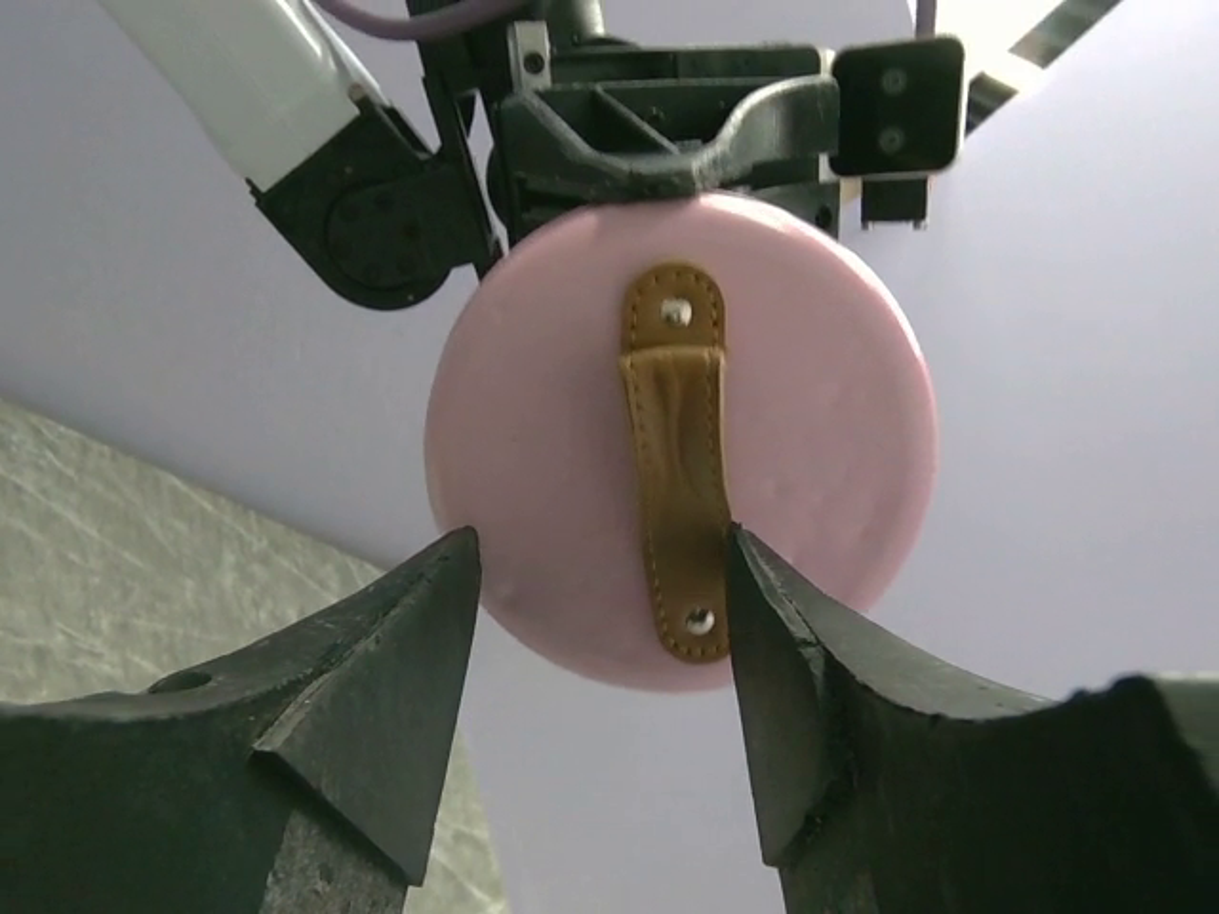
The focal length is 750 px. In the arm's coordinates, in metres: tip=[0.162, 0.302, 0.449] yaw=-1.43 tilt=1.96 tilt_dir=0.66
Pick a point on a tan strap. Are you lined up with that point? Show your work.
Tan strap: at (680, 467)
Going straight down, the gripper lands at: (597, 545)
Offset right in the picture ~ -0.003 m
Offset up in the picture ~ -0.002 m
Picture right, in the arm's axes = (cos(yaw), sin(yaw)) = (cos(-1.43), sin(-1.43)) = (0.140, -0.990)
Picture up, in the arm's axes = (-sin(yaw), cos(yaw)) = (0.990, 0.140)
Move = offset right * picture right + offset up * picture up = -0.003 * (0.140, -0.990) + (-0.002) * (0.990, 0.140) = (-0.002, 0.003) m
Target = tip + move = (0.162, 0.302) + (-0.002, 0.003) = (0.160, 0.305) m
Distance to move = sqrt((-0.002)**2 + 0.003**2) = 0.004 m
Lined up (within 0.02 m)? 0.004 < 0.02, so yes
